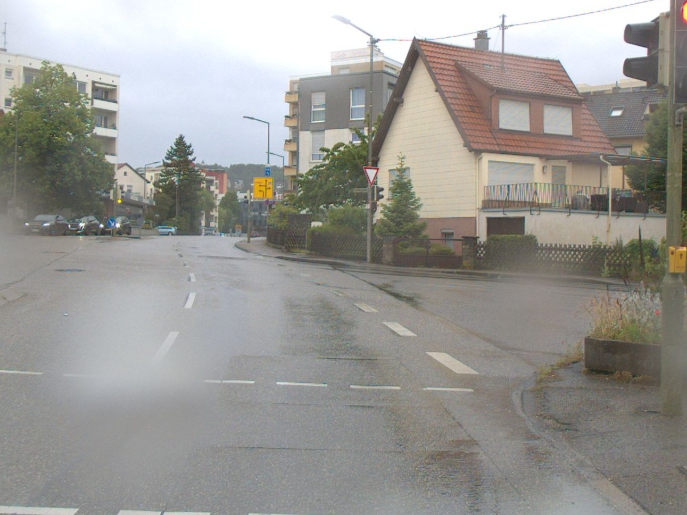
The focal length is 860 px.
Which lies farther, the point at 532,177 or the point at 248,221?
the point at 248,221

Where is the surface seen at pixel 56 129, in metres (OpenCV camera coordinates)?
(-24.21, -10.30, 71.75)

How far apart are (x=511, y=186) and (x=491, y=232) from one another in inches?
92.9

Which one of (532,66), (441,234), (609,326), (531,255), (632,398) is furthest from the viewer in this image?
(532,66)

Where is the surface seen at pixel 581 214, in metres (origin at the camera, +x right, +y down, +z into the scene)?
(8.96, -1.54, 32.49)

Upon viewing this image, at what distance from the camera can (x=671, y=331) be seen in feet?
27.6

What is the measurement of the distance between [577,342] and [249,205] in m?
43.4

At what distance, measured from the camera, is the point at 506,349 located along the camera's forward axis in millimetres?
11157

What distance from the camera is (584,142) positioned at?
3741cm

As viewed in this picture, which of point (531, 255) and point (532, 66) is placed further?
point (532, 66)

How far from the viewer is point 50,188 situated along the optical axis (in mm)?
71474

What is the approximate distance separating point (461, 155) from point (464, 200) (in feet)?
5.82

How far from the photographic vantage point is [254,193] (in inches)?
2486

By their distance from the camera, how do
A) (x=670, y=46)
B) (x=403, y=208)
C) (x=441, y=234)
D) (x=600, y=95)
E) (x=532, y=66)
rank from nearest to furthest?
(x=670, y=46) < (x=403, y=208) < (x=441, y=234) < (x=532, y=66) < (x=600, y=95)

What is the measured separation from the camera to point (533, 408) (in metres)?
7.32

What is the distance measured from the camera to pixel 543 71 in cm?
3968

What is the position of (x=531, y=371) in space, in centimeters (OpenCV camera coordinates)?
(203, 118, 939)

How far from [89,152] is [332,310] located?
64.3 meters

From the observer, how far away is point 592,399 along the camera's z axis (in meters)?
7.46

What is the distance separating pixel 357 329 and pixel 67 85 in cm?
6813

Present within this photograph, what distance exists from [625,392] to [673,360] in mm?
809

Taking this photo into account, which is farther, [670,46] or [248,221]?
[248,221]

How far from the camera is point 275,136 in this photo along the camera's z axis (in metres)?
63.1
